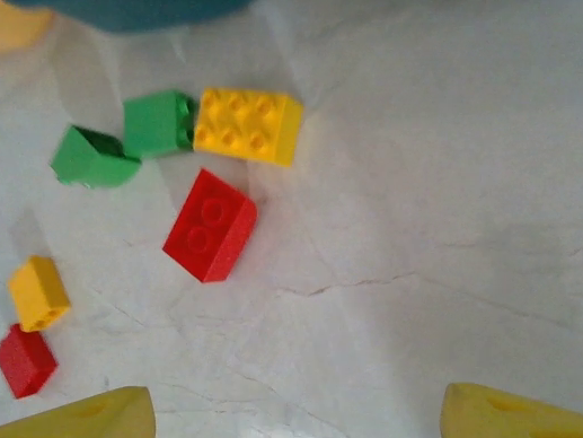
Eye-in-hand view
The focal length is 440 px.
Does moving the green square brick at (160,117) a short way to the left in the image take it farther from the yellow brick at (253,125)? yes
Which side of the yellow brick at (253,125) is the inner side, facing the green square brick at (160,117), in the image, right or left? left
